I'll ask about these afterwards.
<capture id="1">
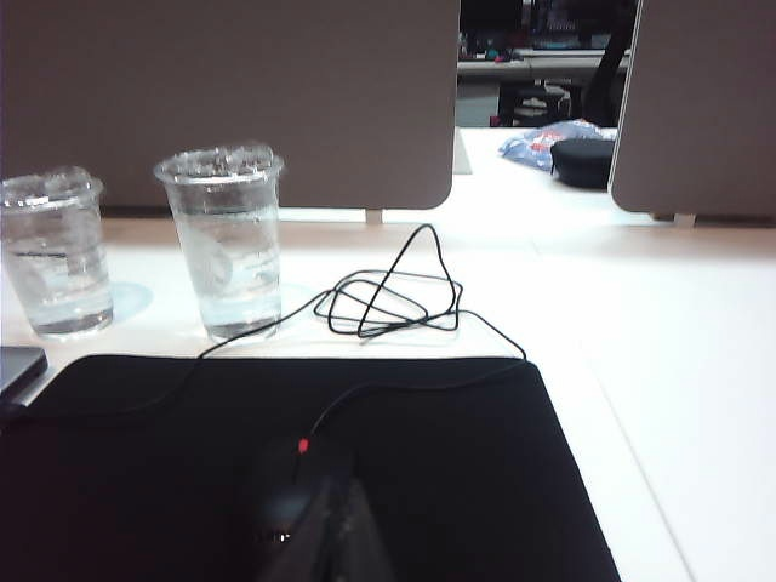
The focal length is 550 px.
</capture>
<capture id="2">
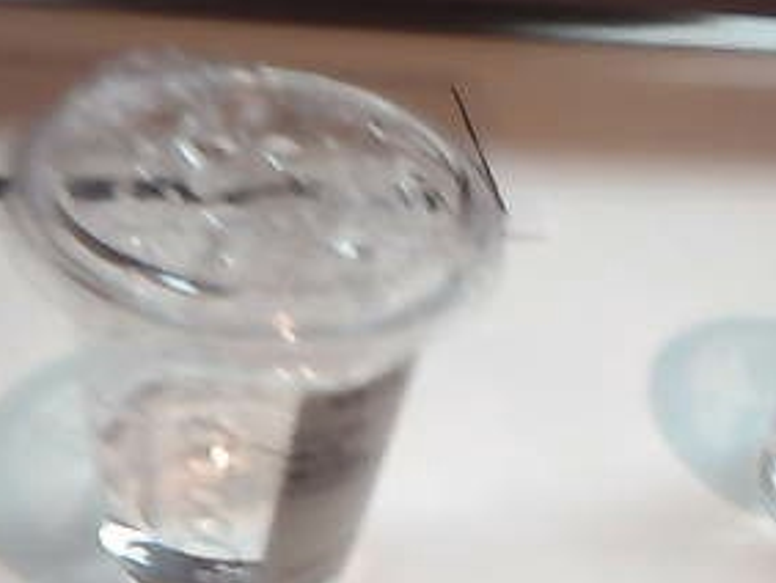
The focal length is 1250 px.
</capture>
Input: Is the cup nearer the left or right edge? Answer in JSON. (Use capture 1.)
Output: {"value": "left"}
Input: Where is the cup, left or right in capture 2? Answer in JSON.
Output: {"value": "left"}
